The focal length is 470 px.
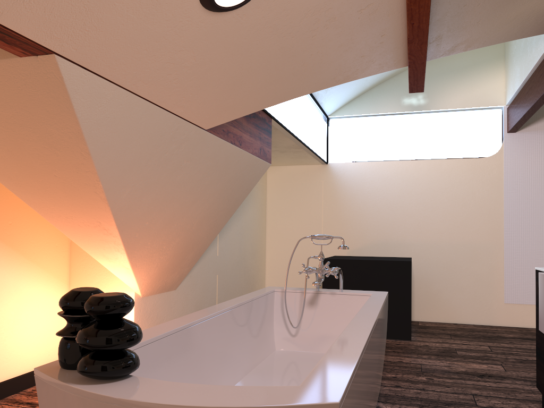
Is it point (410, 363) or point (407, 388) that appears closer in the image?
point (407, 388)

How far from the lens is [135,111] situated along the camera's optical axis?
1.92 metres

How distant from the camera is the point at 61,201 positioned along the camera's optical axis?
2.25 metres

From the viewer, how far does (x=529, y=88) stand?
14.3 ft

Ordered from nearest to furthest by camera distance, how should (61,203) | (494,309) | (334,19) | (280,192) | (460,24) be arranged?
(334,19) < (61,203) < (460,24) < (494,309) < (280,192)

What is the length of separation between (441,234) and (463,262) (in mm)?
397

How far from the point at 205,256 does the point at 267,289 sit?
4.76 feet

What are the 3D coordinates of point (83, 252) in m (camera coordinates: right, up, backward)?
(-1.35, -0.21, -3.38)

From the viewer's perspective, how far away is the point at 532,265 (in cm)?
525

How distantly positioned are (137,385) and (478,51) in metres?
5.75

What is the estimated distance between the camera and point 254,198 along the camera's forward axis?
5708 millimetres

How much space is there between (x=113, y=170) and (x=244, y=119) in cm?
121

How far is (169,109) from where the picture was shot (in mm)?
2084

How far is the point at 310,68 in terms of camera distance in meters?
2.40

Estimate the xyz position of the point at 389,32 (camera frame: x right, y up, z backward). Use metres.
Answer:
(0.59, 0.97, -2.39)

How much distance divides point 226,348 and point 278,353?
0.69 metres

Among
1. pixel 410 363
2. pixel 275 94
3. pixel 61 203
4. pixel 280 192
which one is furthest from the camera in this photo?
pixel 280 192

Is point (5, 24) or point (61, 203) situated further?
point (61, 203)

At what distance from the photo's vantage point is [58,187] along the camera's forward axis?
214cm

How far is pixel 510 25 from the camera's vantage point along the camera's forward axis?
299 cm

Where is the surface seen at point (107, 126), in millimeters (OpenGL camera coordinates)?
(-643, 377, -1836)

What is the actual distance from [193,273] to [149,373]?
2557 millimetres

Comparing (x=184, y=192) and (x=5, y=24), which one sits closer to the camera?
(x=5, y=24)
